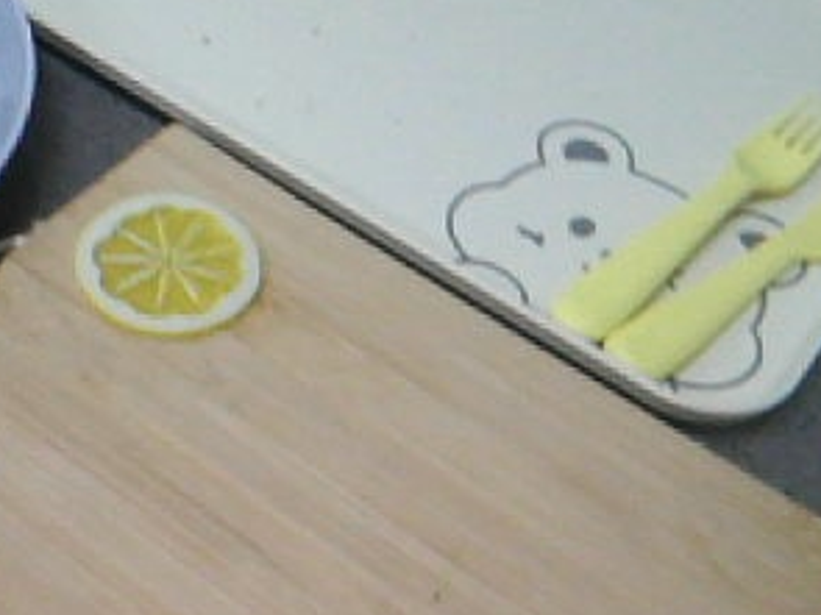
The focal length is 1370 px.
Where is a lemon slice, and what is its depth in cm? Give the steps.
Location: (162, 262)
Opposite edges: (76, 264), (260, 264)
Span in the image = 260 − 76 = 184 px
Actual span ≈ 5.7 cm
Depth = focal length × actual span ÷ span in the image = 1370 × 5.7 ÷ 184 = 42.4 cm
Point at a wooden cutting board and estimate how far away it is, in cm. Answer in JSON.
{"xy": [193, 577], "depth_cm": 36.8}
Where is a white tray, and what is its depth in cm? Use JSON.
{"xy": [471, 48], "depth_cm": 52.3}
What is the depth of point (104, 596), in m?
0.362
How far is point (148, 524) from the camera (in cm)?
37.5
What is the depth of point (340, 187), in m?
0.474
